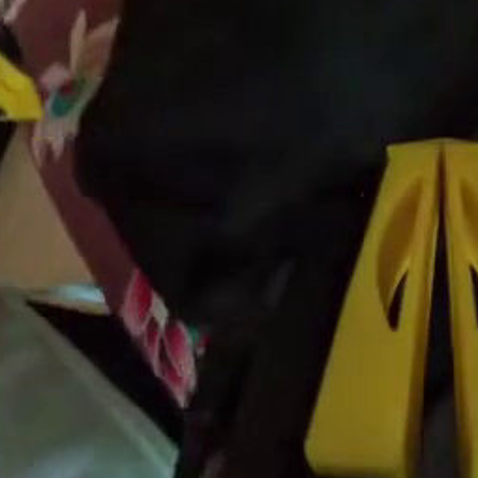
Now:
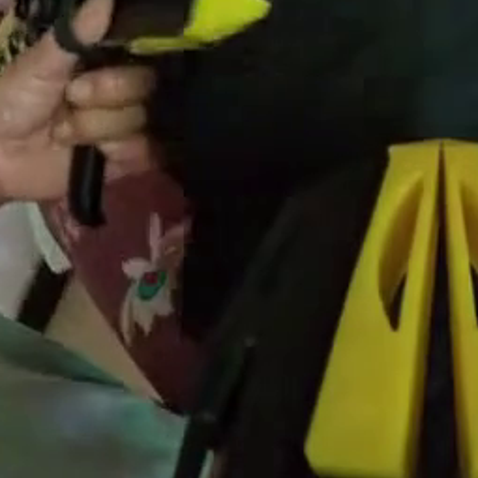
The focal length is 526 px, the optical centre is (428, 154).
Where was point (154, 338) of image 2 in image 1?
[65, 164]
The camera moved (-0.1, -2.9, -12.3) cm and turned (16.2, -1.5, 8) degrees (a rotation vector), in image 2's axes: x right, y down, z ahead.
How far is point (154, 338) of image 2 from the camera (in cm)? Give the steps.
Same point in image 1: (65, 164)
Lens distortion: too large to triangulate
Depth ≈ 49.6 cm
